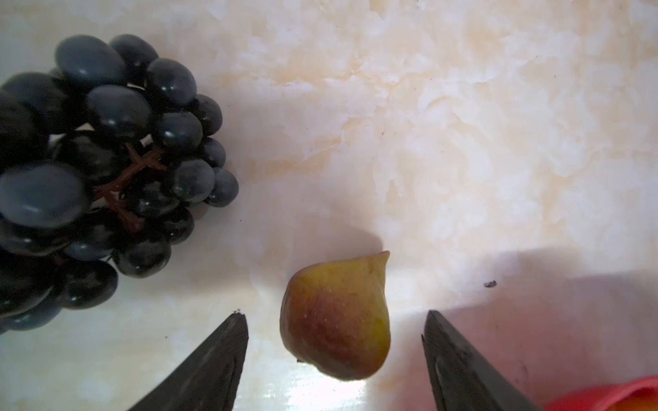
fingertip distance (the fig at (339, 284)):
0.7 inches
